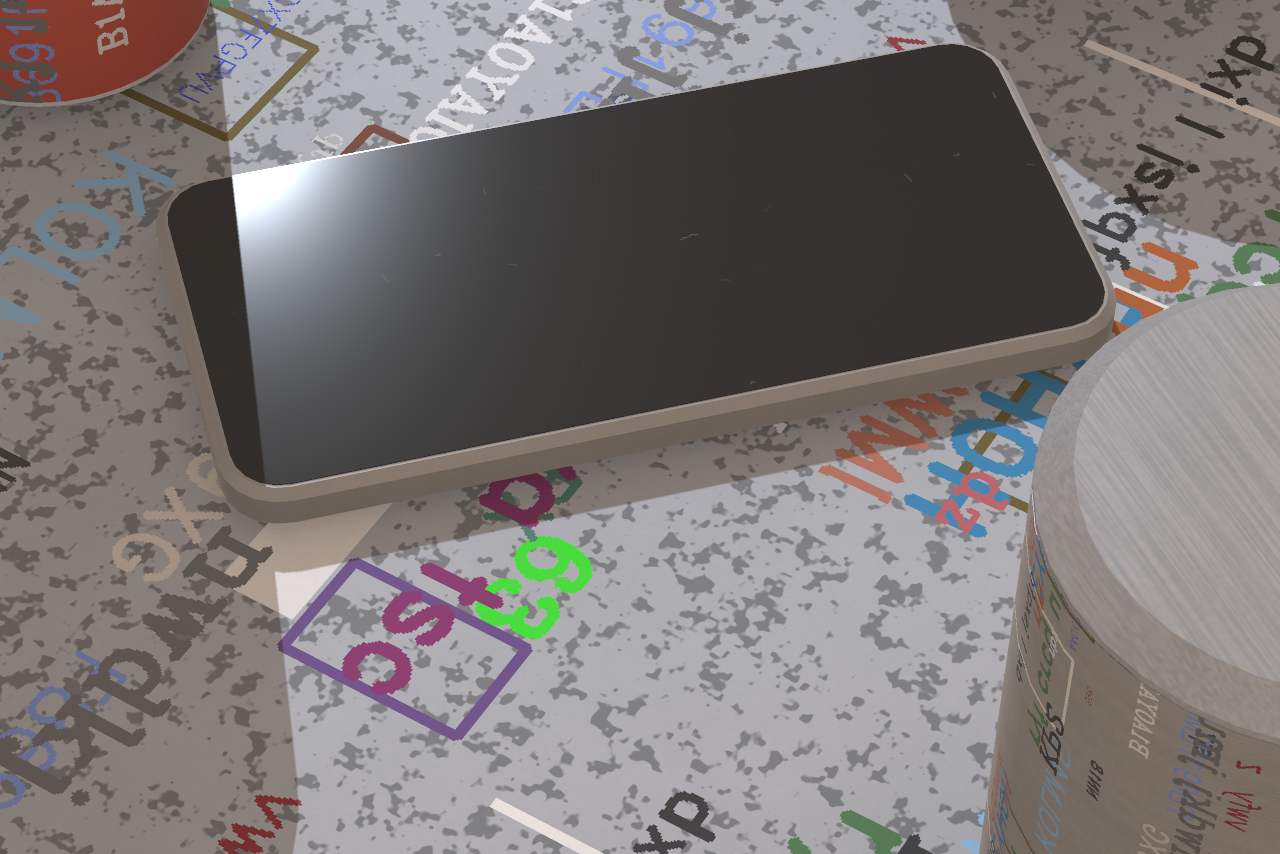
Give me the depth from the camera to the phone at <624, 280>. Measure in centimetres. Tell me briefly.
Roughly 57.3 centimetres from the viewpoint.
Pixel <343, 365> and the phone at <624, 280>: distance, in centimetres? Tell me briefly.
roughly 4.6 centimetres
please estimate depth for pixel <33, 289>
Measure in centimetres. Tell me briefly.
Looks like 58.1 centimetres.
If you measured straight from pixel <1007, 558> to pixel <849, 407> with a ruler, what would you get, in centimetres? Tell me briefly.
Estimated: 3.6 centimetres.
